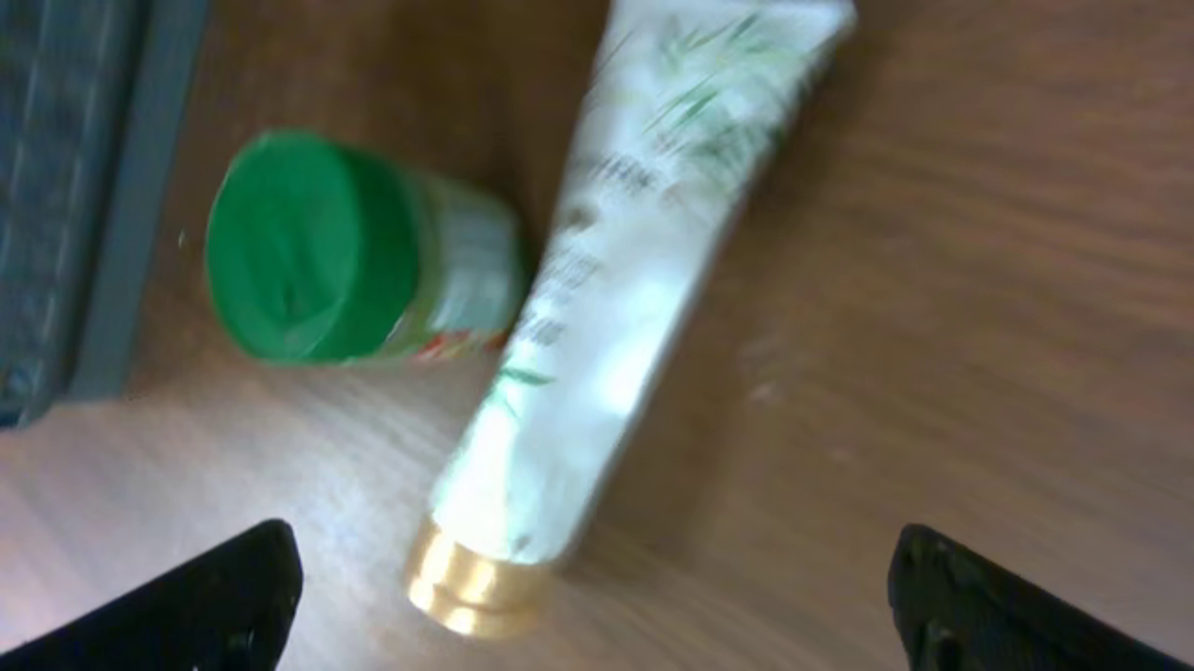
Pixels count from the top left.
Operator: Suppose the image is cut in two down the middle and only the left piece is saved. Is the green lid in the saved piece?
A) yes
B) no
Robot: A
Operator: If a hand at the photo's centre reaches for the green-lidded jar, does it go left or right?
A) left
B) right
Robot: A
